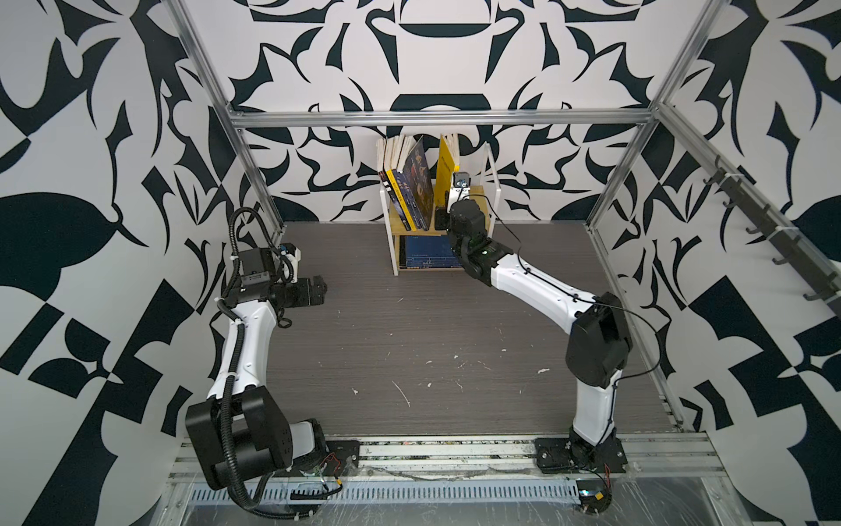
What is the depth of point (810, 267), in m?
0.549
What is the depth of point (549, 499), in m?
0.706
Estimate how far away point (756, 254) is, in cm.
67.4
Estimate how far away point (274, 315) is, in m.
0.587
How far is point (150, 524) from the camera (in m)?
0.685
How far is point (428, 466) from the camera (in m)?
0.745
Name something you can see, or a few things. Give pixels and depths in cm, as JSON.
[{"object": "white slotted cable duct", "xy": [339, 492], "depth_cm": 71.2}, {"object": "black book leaning on shelf", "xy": [391, 191], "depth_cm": 82.5}]
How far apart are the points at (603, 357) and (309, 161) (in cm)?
98.8
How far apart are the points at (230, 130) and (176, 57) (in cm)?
20.9
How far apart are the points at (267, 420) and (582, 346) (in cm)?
44.7
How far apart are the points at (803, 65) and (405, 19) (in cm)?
77.8
